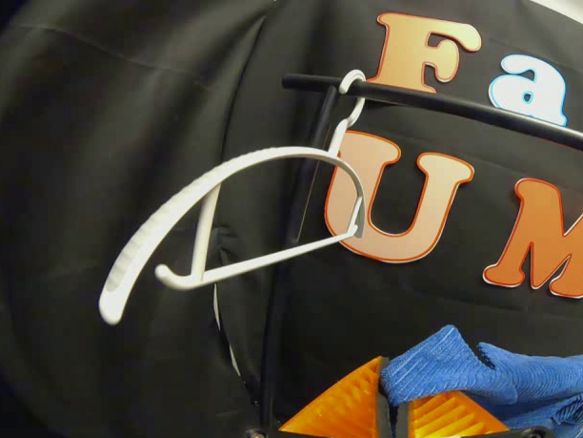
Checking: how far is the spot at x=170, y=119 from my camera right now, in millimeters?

582 millimeters.

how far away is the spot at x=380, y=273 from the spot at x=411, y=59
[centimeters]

61.7 centimeters.

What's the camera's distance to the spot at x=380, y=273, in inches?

28.3 inches.

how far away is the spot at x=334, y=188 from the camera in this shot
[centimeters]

71.1 centimeters.

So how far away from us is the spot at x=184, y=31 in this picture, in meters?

0.513 meters.

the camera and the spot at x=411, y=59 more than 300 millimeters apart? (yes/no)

Yes.

